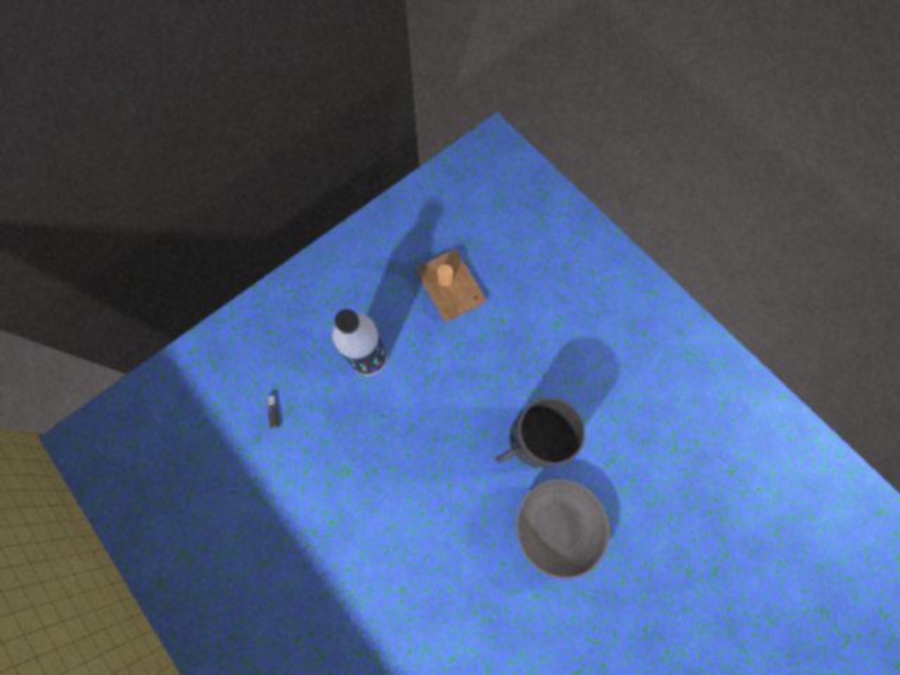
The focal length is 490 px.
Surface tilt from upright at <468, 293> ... 88 degrees
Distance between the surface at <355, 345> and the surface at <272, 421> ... 8.6 inches
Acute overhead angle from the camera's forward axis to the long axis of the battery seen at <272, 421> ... 15 degrees
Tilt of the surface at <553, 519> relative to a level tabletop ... 0 degrees
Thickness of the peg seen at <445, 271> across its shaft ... 1.0 inches
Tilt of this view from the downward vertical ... 17 degrees
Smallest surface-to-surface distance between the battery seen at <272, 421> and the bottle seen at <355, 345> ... 5.1 inches
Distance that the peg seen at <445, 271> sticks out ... 1.2 inches
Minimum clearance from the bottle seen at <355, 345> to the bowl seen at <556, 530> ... 11.6 inches
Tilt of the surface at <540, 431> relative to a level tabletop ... 0 degrees
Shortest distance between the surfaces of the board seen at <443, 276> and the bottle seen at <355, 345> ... 4.3 inches
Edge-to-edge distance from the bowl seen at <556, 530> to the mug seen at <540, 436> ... 0.8 inches
